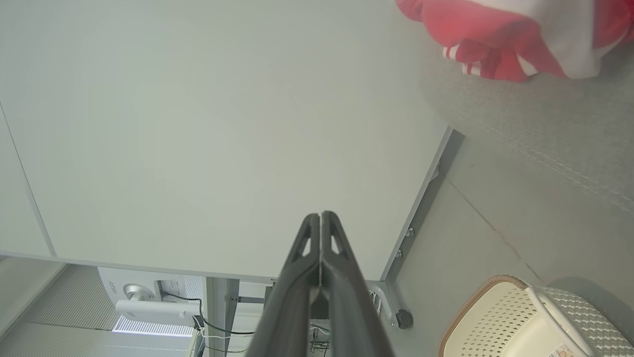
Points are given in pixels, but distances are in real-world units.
The distance separating the point at (83, 259) and the point at (164, 109) is roughly 61.1 cm.
The vector from the point at (176, 308) to the point at (406, 52) has a length of 133.2 cm.
Checking the point at (357, 118) against the point at (83, 259), the farther from the camera turns out to be the point at (83, 259).
The straight-line distance between the point at (531, 275) and the point at (226, 178) is 74.5 cm.
From the viewpoint of this photo, the point at (164, 109) is 66.5 cm away.
The range from the camera to the point at (406, 52) is 65.0 cm.
